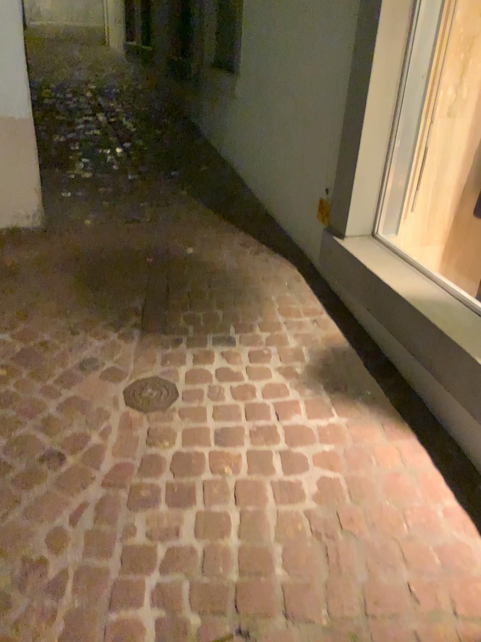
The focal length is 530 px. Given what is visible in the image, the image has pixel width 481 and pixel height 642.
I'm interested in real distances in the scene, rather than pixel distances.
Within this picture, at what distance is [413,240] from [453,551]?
5.23 ft

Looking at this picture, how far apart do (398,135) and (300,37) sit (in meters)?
0.84

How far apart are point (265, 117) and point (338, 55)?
3.30 feet

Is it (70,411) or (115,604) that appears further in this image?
(70,411)

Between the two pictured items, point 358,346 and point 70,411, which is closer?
point 70,411

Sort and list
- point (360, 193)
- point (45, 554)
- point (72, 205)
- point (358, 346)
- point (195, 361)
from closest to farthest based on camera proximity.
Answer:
1. point (45, 554)
2. point (195, 361)
3. point (358, 346)
4. point (360, 193)
5. point (72, 205)

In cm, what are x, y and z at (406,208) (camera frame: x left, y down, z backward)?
(-80, -51, -255)

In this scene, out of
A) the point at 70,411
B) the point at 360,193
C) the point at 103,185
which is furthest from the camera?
the point at 103,185

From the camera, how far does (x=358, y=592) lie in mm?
1328

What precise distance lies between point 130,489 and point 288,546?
483 millimetres

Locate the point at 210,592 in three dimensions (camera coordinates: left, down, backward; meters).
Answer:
(0.07, 0.68, -1.31)

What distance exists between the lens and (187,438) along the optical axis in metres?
1.74

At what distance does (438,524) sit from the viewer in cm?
151

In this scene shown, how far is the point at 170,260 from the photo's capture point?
281 centimetres

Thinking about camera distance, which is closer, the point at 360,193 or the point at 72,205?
the point at 360,193

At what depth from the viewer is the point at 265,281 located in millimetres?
2654

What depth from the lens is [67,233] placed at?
2.94 m

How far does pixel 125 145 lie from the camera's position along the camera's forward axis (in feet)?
14.9

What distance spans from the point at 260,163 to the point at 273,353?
71.2 inches

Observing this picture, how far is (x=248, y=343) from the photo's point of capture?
2209 millimetres

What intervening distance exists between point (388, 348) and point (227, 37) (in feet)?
10.0

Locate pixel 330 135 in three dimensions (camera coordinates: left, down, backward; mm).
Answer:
(-439, -859, -2559)

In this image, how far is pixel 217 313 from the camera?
7.82 ft
